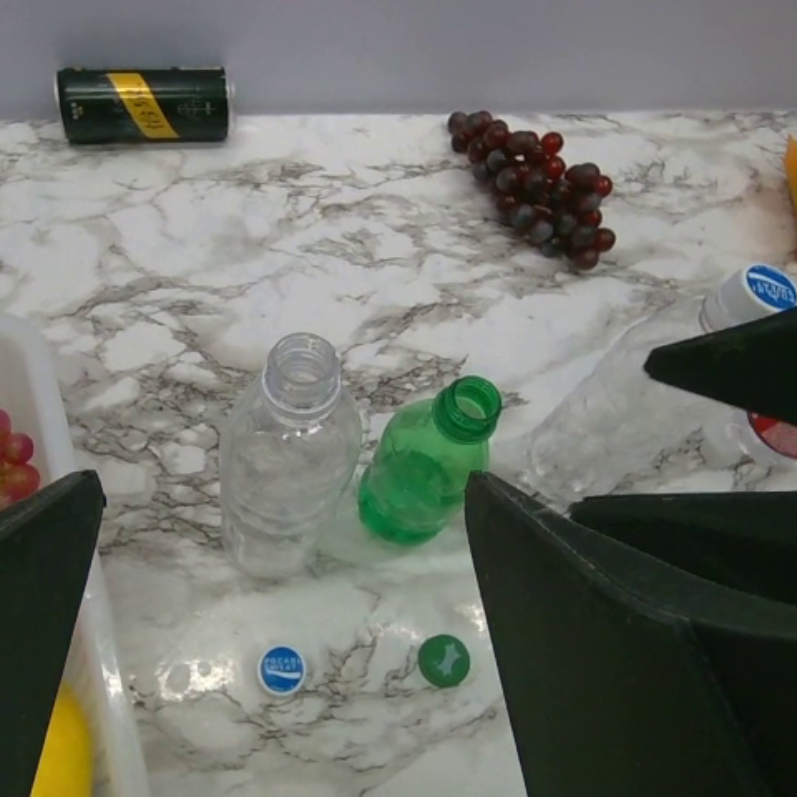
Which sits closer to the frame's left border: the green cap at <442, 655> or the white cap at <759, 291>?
the green cap
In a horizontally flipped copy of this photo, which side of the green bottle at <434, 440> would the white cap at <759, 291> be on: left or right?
left
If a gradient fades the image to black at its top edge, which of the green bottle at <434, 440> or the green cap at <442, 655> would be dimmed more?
the green bottle
